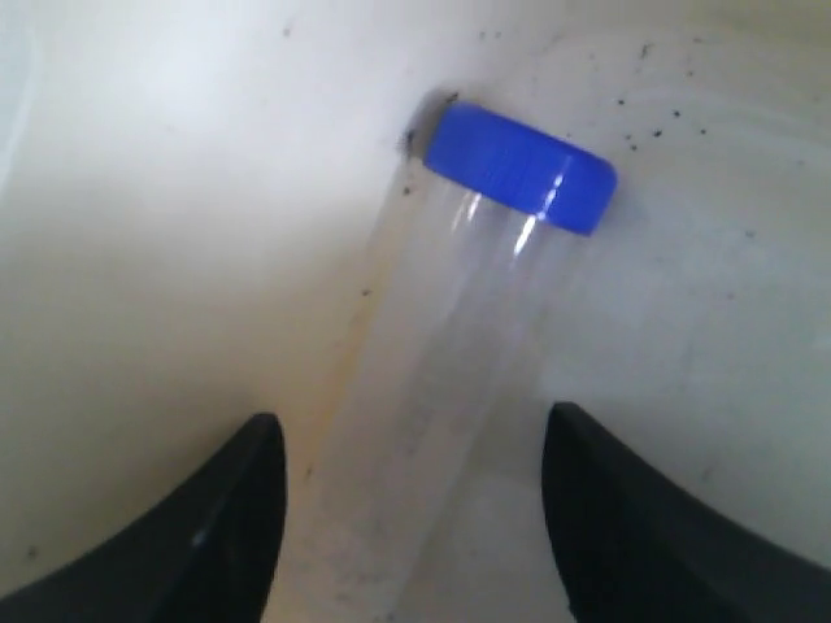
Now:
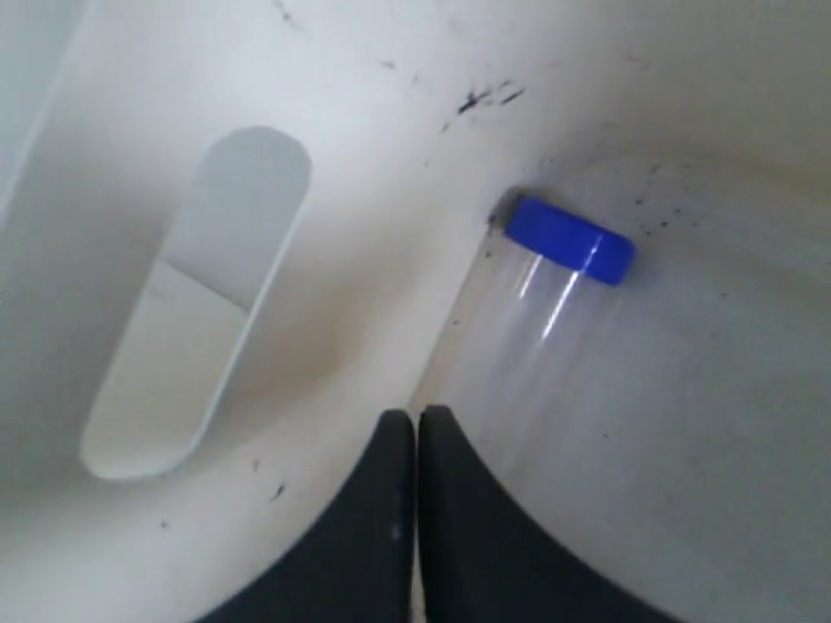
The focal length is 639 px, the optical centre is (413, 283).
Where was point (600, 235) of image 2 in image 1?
[567, 157]
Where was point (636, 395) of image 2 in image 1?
[627, 390]
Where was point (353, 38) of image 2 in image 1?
out of view
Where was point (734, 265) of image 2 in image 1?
[768, 191]
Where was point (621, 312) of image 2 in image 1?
[599, 269]
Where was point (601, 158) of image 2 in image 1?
[565, 37]
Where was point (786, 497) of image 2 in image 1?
out of view
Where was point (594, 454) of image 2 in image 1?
hidden
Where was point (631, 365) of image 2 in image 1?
[618, 347]
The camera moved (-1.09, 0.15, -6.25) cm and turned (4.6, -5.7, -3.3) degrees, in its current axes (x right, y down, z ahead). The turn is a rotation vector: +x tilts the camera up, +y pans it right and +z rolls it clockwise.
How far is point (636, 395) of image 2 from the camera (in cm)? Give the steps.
Match in image 1: (627, 390)
Lens distortion: small
With the camera's turn undone = (627, 390) rotated by (-4.6, 5.7, 3.3) degrees = (697, 464)
Parallax in y = 464 - 395 = 69 px
Pixels from centre = 464 - 283 = 181 px
Depth = (focal length * move down - pixels from centre * move ahead) / parallax = (639 * 0.15 - 181 * (-6.25)) / 69 = (95.85 - (-1131.25)) / 69 = 1227.1 / 69 = 17.8 cm
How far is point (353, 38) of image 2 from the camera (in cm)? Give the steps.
Match in image 1: out of view, so can't triangulate
Depth by eye: about 11.4 cm
